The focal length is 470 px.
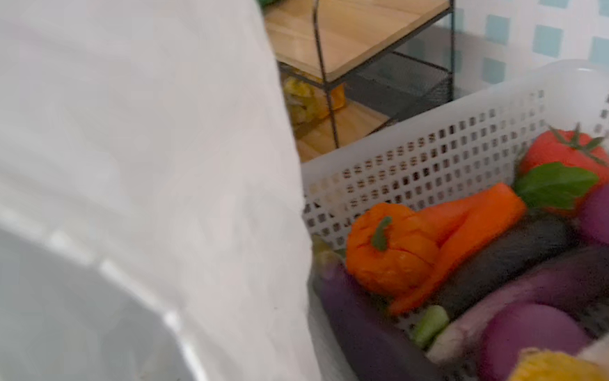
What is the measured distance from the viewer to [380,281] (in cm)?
35.3

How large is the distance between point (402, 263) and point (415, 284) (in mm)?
28

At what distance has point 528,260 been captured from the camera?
36.2 centimetres

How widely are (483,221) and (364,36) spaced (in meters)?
0.181

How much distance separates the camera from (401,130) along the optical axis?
1.326 ft

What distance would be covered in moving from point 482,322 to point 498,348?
0.137 ft

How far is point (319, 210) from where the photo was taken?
0.406 metres

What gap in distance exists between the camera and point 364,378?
320 mm

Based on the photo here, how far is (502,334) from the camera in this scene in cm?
30.1

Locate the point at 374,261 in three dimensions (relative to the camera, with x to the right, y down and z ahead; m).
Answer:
(0.054, 0.051, 0.354)

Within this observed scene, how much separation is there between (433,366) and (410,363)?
0.017 metres

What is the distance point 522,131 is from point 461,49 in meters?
0.191

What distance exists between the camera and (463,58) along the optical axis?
0.597m

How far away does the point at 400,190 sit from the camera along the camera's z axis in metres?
0.423

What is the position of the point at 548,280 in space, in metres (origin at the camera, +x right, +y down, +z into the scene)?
(0.181, 0.062, 0.337)

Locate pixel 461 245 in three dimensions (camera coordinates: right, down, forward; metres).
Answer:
(0.132, 0.043, 0.387)

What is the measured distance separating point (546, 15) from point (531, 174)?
0.658ft

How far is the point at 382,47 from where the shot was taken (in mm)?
399
